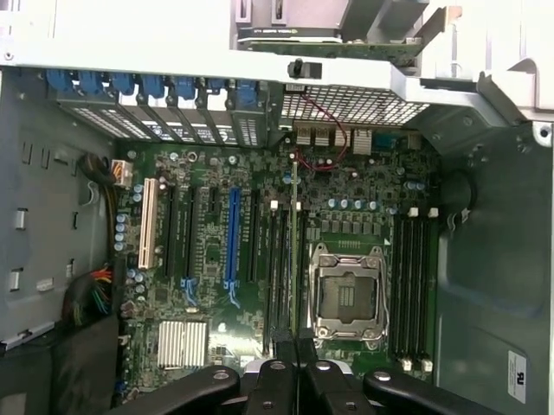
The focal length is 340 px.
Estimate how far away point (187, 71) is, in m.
0.193
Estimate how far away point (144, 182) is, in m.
0.324
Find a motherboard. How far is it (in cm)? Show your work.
Location: (245, 244)
Edges: (127, 271), (433, 255)
Size in pixels = sqrt((433 - 127)**2 + (271 - 255)**2) = 306 px
Real size ~ 30.3 cm
Distance = focal length * real size / size in pixels = 340 * 30.3 / 306 = 33.7 cm
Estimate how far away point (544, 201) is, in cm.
20.8
